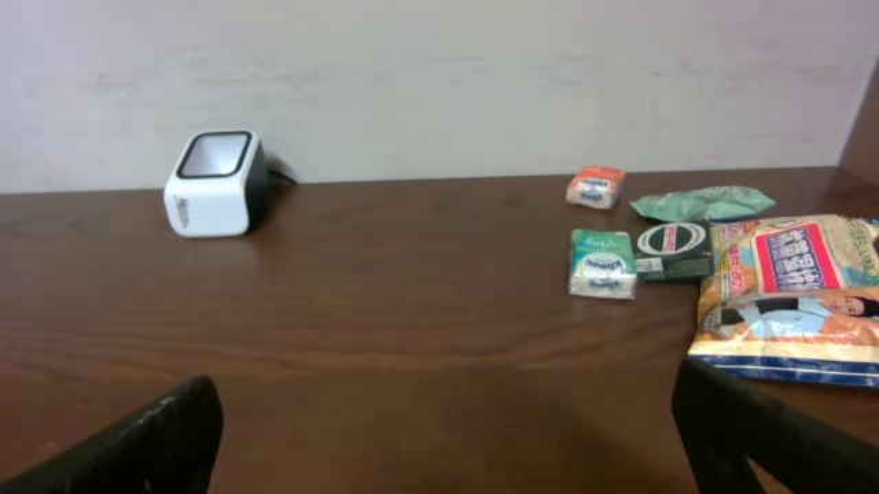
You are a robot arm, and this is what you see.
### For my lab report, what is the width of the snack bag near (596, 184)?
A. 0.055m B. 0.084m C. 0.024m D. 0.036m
A. 0.055m

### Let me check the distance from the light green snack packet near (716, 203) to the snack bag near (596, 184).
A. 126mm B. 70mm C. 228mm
A. 126mm

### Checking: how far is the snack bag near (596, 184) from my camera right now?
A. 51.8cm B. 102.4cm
A. 51.8cm

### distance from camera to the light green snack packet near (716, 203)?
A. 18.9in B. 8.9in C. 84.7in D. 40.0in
A. 18.9in

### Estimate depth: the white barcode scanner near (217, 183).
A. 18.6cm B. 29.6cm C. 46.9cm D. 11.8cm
C. 46.9cm

